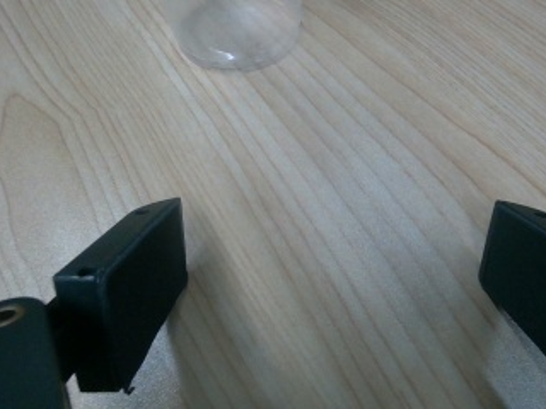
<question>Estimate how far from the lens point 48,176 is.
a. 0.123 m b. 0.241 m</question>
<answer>a</answer>
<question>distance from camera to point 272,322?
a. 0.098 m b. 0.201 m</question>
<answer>a</answer>
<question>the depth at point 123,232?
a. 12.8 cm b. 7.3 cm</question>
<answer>b</answer>
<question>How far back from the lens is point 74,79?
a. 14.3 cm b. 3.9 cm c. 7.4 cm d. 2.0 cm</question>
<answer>a</answer>
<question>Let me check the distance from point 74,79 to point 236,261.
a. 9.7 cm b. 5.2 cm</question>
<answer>a</answer>
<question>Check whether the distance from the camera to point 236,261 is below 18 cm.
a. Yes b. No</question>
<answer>a</answer>
